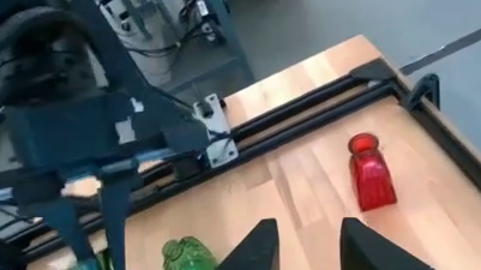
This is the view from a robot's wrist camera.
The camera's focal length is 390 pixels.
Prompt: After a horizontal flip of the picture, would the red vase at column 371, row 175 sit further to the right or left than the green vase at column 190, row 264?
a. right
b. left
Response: b.

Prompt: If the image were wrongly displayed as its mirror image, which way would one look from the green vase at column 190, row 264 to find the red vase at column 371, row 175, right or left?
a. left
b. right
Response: a.

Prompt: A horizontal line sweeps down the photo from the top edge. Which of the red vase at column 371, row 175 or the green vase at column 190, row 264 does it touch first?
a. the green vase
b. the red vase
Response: b.

